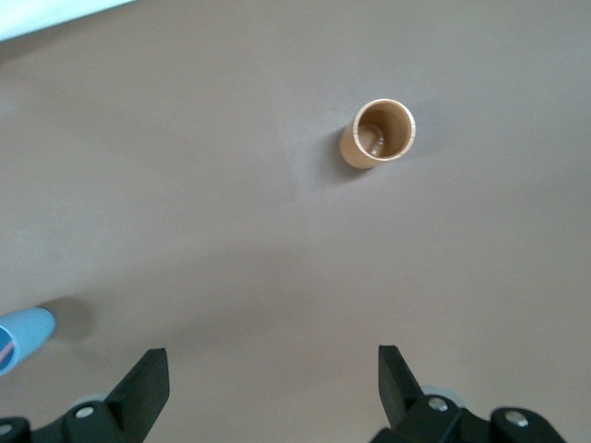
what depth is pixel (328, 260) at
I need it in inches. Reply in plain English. Roughly 23.9 inches.
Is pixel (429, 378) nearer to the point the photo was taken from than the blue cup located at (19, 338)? no
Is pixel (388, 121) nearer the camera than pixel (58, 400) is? yes
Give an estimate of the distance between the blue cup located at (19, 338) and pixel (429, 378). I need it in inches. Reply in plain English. Approximately 25.7 inches.
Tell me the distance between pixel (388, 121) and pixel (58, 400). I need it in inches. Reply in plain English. Estimated: 28.2 inches.
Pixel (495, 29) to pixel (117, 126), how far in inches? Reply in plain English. Roughly 25.4 inches.
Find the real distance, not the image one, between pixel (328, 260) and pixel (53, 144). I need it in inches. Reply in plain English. About 19.4 inches apart.
